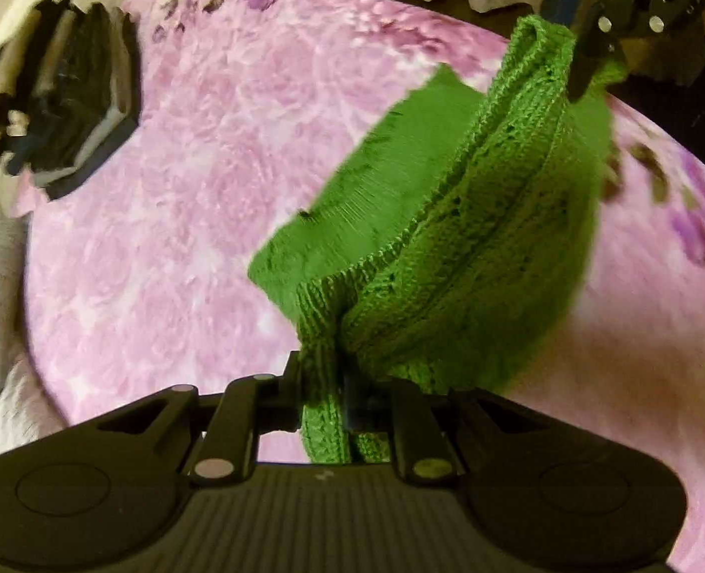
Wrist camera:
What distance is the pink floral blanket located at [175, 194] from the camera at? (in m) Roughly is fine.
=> About 0.45 m
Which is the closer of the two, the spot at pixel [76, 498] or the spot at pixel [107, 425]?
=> The spot at pixel [76, 498]
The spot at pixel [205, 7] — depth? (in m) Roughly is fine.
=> About 0.47 m
